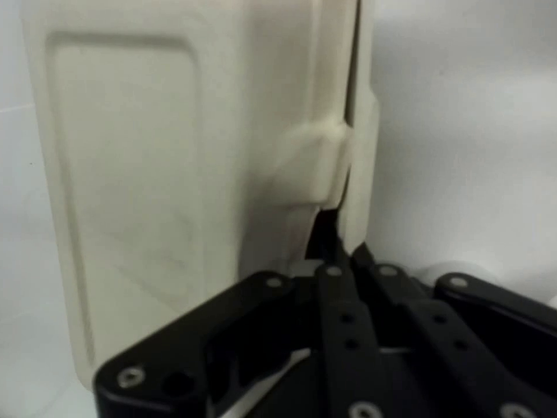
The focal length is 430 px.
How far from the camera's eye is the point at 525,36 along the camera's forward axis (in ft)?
0.509

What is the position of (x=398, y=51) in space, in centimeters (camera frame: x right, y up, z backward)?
(4.8, 6.3, -17.5)

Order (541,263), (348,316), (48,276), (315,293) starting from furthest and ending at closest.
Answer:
(48,276) > (541,263) > (315,293) > (348,316)

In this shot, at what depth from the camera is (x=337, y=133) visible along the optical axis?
13.9cm

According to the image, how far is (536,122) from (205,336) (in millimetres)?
143

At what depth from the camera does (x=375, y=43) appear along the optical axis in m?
0.178

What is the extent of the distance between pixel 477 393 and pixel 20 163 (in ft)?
1.162

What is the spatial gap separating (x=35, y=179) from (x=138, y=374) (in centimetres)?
29.5

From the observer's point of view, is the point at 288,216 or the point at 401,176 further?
the point at 401,176

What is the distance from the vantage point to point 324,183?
143 millimetres

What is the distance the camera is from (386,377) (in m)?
0.078

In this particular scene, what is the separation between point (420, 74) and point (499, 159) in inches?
1.80

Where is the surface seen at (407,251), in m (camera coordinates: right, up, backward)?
(0.060, -0.020, -0.202)

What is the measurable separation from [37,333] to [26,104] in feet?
0.761

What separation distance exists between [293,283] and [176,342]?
0.042 metres

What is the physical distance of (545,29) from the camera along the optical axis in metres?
0.152

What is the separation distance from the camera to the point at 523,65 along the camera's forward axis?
0.520 feet

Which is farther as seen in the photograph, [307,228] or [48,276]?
[48,276]

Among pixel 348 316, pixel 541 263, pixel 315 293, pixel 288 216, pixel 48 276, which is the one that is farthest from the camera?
pixel 48 276

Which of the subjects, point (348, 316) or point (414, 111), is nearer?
point (348, 316)

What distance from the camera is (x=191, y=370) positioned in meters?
0.088

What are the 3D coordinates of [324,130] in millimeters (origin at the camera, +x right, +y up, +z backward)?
(14, 25, -137)

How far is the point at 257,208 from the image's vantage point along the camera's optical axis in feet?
0.439
